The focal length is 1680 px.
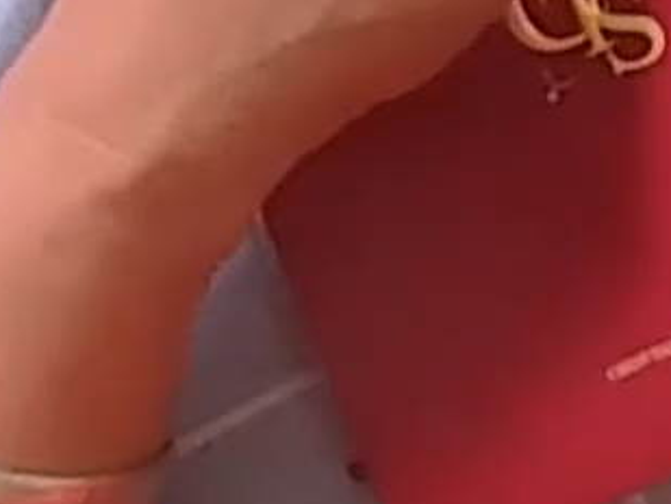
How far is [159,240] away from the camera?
0.271 m

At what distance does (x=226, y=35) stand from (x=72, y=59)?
0.085ft

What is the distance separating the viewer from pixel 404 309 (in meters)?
0.319

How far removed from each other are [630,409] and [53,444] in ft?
0.337

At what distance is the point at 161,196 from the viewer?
267 mm

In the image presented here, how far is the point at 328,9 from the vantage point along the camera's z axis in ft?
0.863

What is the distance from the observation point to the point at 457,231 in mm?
318

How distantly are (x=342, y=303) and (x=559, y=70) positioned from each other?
0.198 feet

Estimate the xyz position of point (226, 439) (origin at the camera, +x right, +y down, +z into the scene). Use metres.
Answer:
(-0.020, 0.036, 0.330)

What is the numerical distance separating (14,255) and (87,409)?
3.0 cm

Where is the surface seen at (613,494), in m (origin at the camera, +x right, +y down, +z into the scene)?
(0.051, 0.045, 0.309)

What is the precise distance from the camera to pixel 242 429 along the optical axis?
1.087 ft

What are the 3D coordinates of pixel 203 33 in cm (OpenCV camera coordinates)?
(-2.0, -3.4, 26.4)

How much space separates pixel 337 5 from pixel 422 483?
9.7cm

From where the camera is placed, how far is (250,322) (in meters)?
0.336

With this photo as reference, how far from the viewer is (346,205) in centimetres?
32.1

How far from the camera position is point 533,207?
31.7 cm
